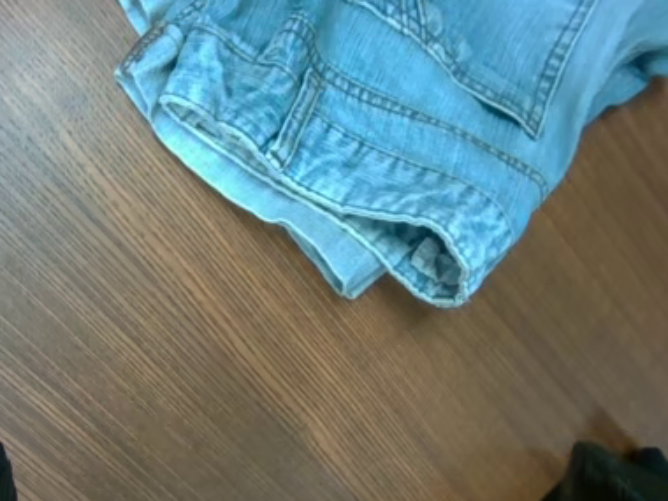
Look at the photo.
does the gripper need to shift right to line up with the blue garment @ 375,85
=> Yes
how far forward along the gripper's pointing direction is the blue garment @ 375,85 relative to the finger tips
(in inches)
=> Around 9.0 inches
In the gripper's own frame, what's the up/down move from the current aim to the blue garment @ 375,85 in inches?
=> 1.1 inches up
